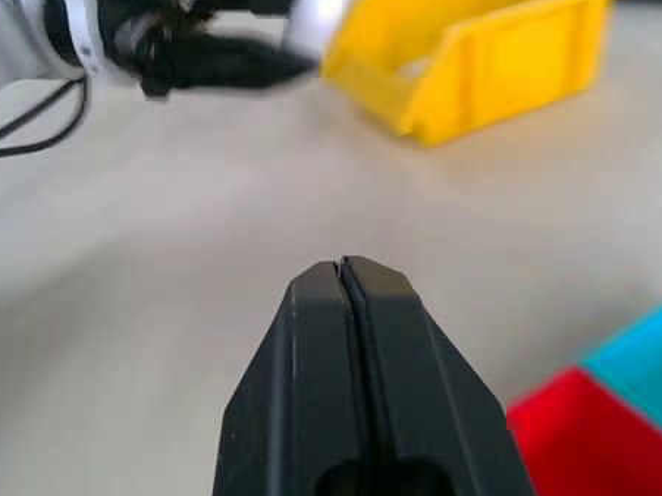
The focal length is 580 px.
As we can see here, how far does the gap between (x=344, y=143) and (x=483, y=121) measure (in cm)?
9.8

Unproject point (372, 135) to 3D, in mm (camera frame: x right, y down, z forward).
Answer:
(30, -81, 423)

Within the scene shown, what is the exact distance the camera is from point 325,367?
0.07 m

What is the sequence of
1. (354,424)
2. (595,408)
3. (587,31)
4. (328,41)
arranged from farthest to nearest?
(587,31)
(328,41)
(595,408)
(354,424)

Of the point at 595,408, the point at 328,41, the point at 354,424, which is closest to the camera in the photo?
the point at 354,424

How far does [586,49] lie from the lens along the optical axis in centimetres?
41.3

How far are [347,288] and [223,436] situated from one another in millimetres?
28

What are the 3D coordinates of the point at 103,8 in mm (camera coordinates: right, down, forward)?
(-102, -108, 257)

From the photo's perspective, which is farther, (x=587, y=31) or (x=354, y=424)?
(x=587, y=31)

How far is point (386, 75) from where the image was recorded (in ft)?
1.29

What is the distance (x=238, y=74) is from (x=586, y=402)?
193 millimetres

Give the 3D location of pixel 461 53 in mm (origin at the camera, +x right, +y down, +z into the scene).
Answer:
(81, -121, 363)

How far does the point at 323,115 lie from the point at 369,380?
409mm

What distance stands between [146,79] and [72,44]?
0.148 ft

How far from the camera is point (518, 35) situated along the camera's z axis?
1.234 feet

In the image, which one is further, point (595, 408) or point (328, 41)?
point (328, 41)

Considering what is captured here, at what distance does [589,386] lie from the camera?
0.19 m

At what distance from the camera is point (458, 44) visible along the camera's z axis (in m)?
0.36

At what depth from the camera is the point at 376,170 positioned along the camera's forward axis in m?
0.39

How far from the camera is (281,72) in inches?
10.24

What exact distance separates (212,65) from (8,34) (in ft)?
0.35

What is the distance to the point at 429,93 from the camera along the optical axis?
14.53 inches
